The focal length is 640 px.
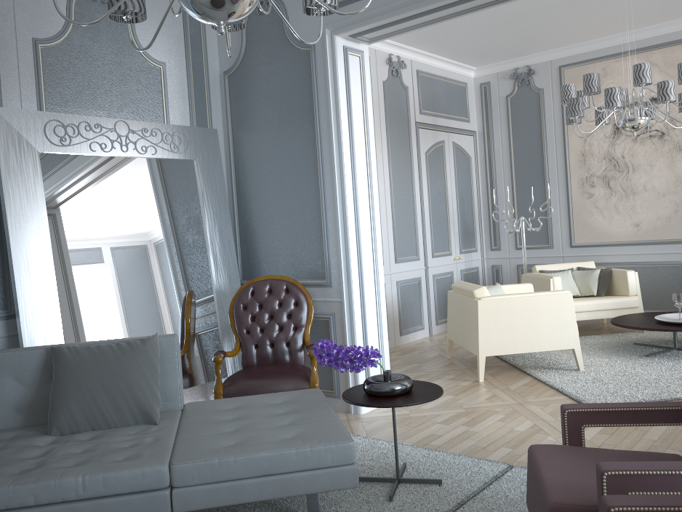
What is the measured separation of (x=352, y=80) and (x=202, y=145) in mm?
1058

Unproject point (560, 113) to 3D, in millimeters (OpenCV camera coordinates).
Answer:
(2230, -1449, 6509)

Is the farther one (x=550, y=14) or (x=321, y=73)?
(x=550, y=14)

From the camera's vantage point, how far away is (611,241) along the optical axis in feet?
20.7

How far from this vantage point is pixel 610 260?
6.32 meters

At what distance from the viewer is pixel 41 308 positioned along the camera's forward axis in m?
3.19

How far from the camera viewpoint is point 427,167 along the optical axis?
630cm

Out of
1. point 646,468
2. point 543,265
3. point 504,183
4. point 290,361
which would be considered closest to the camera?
point 646,468

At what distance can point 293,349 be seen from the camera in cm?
373

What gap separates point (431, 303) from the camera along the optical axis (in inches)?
248

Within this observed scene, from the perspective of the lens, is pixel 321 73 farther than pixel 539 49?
No

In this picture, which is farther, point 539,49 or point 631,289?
point 539,49

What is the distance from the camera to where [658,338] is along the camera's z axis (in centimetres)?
529

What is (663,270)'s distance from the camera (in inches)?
237

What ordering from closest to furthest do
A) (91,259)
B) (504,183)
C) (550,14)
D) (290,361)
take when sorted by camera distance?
(91,259)
(290,361)
(550,14)
(504,183)

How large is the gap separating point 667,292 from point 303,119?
407cm

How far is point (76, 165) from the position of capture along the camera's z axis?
345 centimetres

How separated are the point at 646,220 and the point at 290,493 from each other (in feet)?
16.8

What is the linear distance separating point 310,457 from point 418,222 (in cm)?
425

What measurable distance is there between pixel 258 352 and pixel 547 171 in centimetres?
416

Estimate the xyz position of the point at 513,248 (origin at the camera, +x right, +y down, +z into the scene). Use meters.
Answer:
(1.86, -0.08, 6.95)

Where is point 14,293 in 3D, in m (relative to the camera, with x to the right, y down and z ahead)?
(-1.57, 0.18, 3.11)

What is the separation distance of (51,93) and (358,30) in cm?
170
